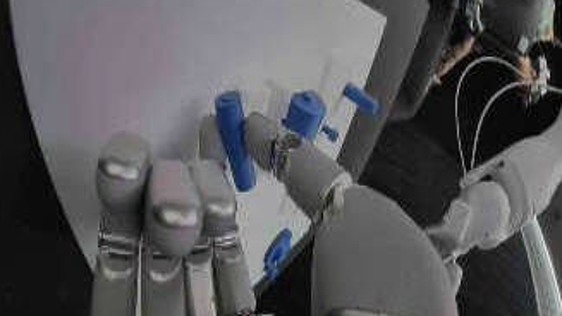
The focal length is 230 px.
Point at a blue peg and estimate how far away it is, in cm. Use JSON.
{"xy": [236, 138], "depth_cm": 13.4}
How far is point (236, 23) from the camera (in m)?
0.117
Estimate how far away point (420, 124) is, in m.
2.292
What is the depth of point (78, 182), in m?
0.093
